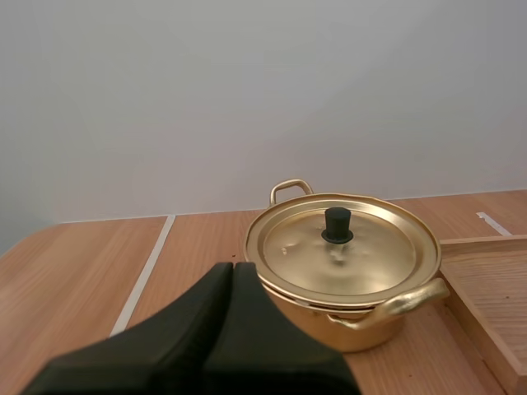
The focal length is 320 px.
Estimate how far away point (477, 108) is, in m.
0.439
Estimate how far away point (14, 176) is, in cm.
47.1
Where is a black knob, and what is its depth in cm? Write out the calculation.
Position in the image: (337, 223)
Endpoints: (337, 206), (337, 243)
Apparent size = 243 - 206 = 37 px
True size ≈ 3.2 cm
Depth = focal length * true size / apparent size = 320 * 3.2 / 37 = 27.7 cm
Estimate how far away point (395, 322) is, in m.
0.253
